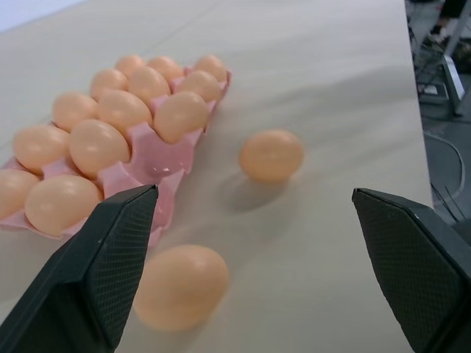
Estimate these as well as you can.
<question>Would a 1 inch slot accommodate the egg seen at x=272, y=154 widthwise?
(a) No
(b) Yes</question>
<answer>(a)</answer>
